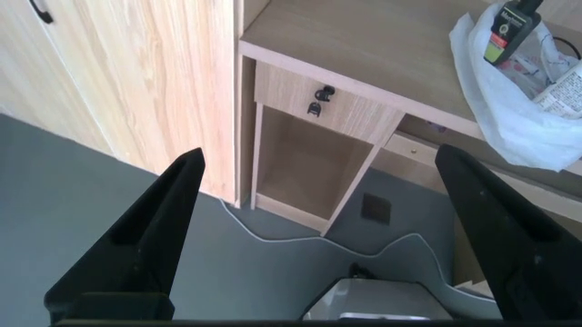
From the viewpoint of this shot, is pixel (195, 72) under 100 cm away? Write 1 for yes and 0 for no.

1

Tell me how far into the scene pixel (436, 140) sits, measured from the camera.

~58.4 cm

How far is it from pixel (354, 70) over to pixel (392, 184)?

~79.9 cm

